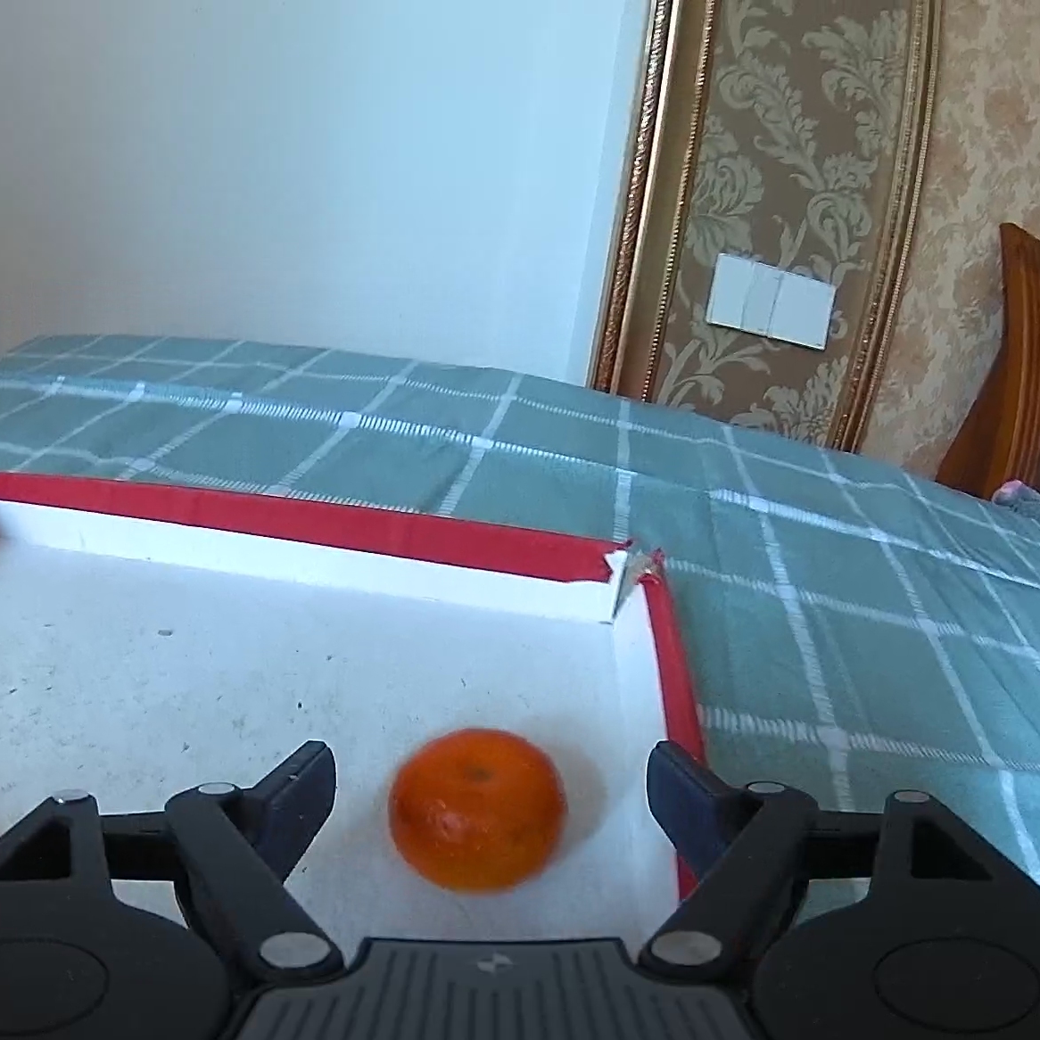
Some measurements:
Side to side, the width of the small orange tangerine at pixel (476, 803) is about 4.4cm.
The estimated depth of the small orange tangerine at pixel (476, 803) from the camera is 15.1cm.
